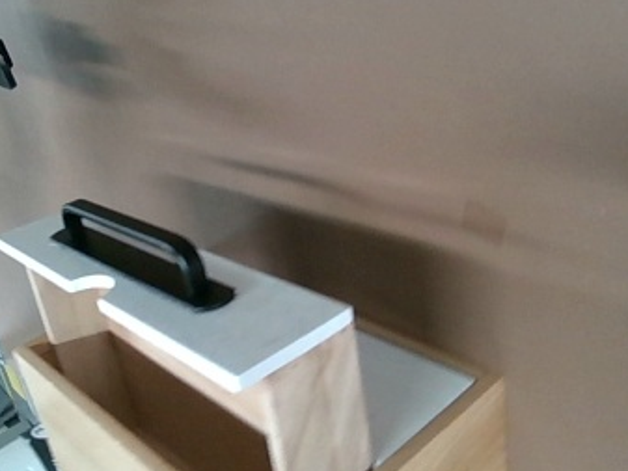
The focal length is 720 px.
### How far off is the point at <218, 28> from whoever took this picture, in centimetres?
55.3

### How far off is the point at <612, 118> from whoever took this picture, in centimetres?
35.6

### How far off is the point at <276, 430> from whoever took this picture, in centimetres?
37.3

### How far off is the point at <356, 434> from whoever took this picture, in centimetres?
41.5

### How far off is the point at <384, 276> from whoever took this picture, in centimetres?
53.1

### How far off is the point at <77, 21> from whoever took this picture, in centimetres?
71.6

